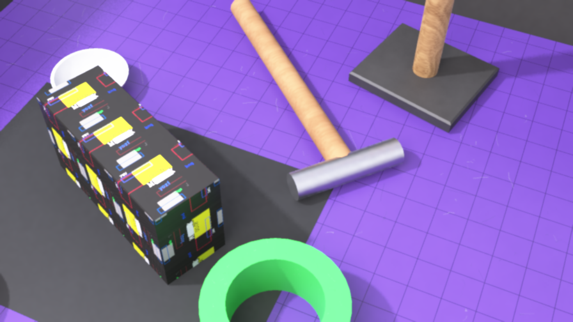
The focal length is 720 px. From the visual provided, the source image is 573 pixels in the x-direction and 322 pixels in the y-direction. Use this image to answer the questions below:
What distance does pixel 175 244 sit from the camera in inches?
22.70

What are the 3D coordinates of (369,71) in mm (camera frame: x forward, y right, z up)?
(760, 87, 94)

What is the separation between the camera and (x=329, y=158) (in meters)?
0.68

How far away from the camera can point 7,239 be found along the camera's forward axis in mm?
636

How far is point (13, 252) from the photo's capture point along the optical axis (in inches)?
24.69

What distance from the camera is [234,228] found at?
2.120 ft

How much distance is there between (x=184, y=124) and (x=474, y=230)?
11.80 inches

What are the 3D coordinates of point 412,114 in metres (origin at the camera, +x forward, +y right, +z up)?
(0.738, 0.129, 0.048)

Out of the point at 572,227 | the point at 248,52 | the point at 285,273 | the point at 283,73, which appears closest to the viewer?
the point at 285,273

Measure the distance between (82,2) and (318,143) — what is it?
35.8cm

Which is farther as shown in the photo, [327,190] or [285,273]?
[327,190]

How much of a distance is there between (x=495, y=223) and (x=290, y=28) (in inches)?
12.96

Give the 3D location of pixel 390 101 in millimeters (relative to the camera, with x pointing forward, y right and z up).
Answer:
(748, 108, 62)

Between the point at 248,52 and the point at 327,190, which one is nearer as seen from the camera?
the point at 327,190

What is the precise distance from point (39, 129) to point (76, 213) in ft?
0.38

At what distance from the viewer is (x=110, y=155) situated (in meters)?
0.58

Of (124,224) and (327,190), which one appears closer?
(124,224)

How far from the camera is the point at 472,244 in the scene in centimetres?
63.9

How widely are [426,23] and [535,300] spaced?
11.08 inches

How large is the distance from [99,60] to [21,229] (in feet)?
0.70

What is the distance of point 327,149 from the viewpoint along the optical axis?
0.68 metres

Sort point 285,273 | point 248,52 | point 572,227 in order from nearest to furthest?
point 285,273 < point 572,227 < point 248,52

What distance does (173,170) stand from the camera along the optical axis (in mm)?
566
